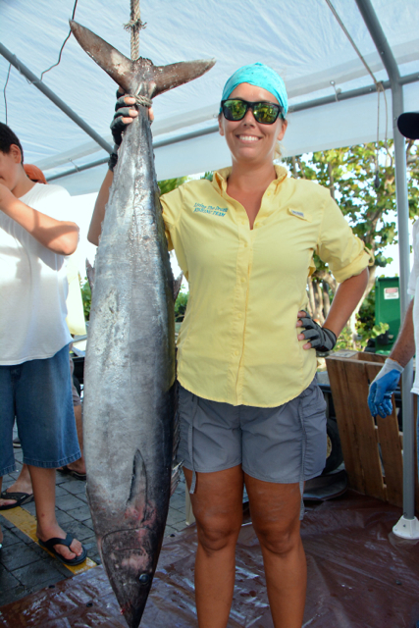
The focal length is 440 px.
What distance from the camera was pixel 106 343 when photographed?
4.71 feet

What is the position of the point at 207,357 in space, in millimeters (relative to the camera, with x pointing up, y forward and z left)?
(-153, 1535, 7)

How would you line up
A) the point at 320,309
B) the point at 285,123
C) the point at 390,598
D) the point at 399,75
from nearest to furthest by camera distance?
the point at 285,123, the point at 390,598, the point at 399,75, the point at 320,309

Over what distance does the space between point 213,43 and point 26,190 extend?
164 cm

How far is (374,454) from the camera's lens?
3.05m

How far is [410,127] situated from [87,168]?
351 centimetres

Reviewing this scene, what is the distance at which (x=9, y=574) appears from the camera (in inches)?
92.4

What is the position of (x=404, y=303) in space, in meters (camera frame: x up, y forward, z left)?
(0.06, 2.67, -1.19)

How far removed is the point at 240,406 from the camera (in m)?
1.55

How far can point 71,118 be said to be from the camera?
379 cm

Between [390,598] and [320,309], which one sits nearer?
[390,598]

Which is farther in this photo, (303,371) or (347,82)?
(347,82)

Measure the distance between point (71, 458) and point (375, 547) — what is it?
1.81 m

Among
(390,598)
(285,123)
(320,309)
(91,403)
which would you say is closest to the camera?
(91,403)

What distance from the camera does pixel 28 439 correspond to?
7.64 feet

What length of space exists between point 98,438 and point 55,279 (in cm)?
116

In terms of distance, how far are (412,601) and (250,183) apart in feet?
6.77

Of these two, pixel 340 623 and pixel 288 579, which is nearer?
pixel 288 579

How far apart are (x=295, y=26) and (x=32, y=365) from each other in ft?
8.29

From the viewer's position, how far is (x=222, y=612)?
1581 mm

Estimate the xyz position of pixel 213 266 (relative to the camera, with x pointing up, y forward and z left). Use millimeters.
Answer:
(163, 1504, -13)

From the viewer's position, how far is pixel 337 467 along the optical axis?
3572 mm

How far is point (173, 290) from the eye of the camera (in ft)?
5.45
